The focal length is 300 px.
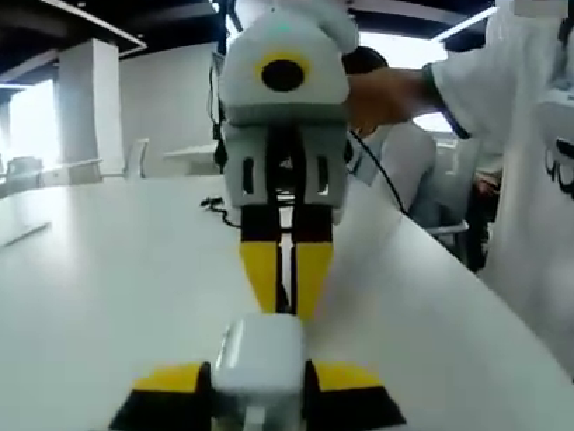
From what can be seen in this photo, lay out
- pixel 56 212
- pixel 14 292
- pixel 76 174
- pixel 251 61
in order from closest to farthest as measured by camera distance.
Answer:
1. pixel 251 61
2. pixel 14 292
3. pixel 56 212
4. pixel 76 174

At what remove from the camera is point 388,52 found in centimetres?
455.7

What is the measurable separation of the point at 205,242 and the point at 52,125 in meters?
5.69

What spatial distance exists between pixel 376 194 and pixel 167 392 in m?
0.52

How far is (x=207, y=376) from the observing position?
0.09 m

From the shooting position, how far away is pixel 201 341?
0.16 m

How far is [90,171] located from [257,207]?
385.5 cm

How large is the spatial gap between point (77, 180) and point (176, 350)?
3.66 m

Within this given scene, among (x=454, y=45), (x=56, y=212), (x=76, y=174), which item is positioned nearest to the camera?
(x=56, y=212)

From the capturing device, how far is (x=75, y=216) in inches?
16.82

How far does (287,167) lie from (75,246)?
0.29 meters

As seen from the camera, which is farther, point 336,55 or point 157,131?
point 157,131

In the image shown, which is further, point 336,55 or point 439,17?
point 439,17

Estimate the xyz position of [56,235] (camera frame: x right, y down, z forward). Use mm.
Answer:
(-334, 26, 337)

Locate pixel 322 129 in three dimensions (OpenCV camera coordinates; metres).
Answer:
(0.024, -0.057, 0.190)

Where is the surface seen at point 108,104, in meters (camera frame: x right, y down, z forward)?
(-2.738, -1.791, 3.805)

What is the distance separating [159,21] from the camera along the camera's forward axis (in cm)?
365.6

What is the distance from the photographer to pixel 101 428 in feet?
0.28

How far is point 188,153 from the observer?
2264 mm

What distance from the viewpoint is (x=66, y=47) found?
127.54 inches

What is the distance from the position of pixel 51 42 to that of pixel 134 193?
186.42 inches

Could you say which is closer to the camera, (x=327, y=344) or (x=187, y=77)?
(x=327, y=344)

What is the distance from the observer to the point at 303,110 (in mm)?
176
